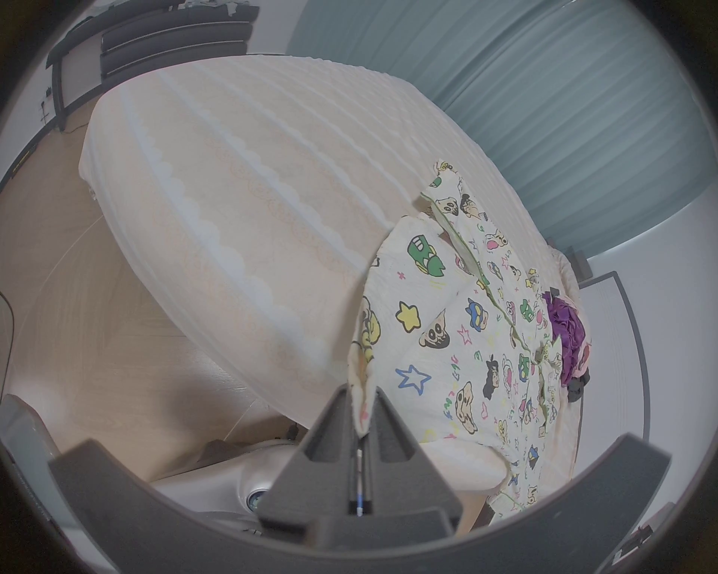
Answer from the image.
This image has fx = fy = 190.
[request] Is pixel <457, 250> more remote from the camera than pixel <341, 306>? Yes or no?
[reply] Yes
[request] What's the depth of pixel <453, 379> in this frame?
[reply] 0.149m
[request] If you stretched a string from pixel <453, 379> straight to pixel <341, 306>, how long would it be?
[reply] 0.116m
[request] Compute the depth of pixel <257, 126> in camera coordinates.
[reply] 0.169m
[request] Along the viewing direction, how far away is pixel <283, 221>?
[reply] 0.147m
[request] Kindly provide the distance between pixel <251, 239> and pixel <283, 221>.
[reply] 0.030m
